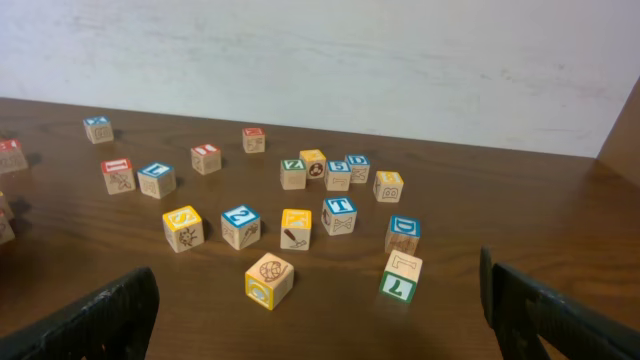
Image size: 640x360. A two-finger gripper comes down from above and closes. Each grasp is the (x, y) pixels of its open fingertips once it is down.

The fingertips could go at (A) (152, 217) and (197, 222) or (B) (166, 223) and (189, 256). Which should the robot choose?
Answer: B

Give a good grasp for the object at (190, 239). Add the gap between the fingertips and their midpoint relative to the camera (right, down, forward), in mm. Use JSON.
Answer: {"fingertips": [[156, 246], [209, 227]], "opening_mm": 53, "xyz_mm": [-135, 59, 330]}

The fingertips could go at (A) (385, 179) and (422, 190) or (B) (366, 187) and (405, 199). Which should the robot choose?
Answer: B

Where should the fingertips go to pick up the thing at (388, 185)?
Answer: [[366, 191], [405, 193]]

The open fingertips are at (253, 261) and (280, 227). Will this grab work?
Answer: No

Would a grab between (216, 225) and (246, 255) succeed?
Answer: Yes

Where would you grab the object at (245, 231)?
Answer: [[220, 251], [270, 228]]

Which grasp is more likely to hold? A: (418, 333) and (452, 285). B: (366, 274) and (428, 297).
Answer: B

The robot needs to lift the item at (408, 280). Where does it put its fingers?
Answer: [[372, 272], [425, 293]]

